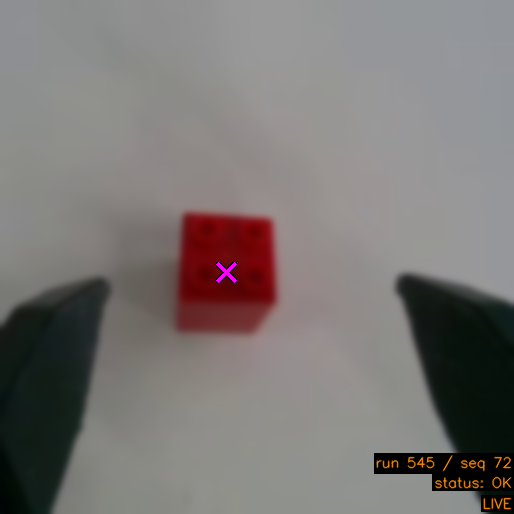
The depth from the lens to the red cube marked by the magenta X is 0.127 m.
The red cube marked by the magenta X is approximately 0.029 m in width.
